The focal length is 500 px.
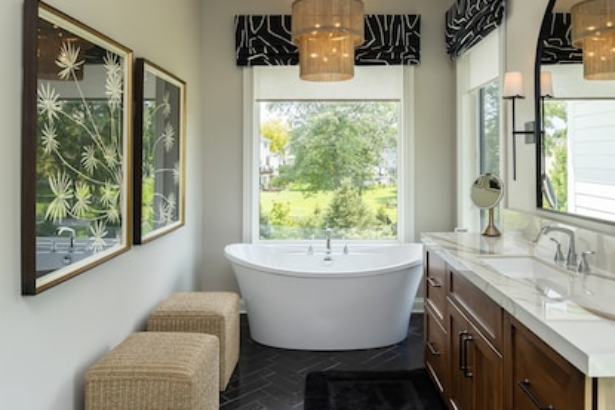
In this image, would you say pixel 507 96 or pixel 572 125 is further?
pixel 507 96

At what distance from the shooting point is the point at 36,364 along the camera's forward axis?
6.52 ft

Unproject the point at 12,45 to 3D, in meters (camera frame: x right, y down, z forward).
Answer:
(-1.03, -0.56, 1.80)

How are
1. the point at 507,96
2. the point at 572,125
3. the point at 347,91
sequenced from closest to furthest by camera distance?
1. the point at 572,125
2. the point at 507,96
3. the point at 347,91

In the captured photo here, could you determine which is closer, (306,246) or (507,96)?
(507,96)

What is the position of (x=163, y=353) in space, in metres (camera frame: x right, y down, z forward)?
(-0.64, 0.67, 2.32)

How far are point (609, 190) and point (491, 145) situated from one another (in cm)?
180

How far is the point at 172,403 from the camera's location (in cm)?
214

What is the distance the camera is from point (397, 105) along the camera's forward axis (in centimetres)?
437

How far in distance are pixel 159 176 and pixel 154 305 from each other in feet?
2.72

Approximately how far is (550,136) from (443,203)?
1942 millimetres

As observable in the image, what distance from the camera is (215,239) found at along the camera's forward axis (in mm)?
4465

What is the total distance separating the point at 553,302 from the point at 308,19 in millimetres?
2173

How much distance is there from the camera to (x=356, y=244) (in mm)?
4386

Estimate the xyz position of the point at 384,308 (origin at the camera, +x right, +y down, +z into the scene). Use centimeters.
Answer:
(55, 74, 355)

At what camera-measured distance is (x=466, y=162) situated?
409 cm

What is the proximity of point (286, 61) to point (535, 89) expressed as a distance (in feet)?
7.27

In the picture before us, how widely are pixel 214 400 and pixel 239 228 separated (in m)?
2.06

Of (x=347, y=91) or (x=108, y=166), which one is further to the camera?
(x=347, y=91)

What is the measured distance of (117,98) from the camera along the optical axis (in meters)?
2.59

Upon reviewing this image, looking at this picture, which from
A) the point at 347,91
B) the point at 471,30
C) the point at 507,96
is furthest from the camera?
the point at 347,91

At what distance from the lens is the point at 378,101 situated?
4363mm

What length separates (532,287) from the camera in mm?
1738
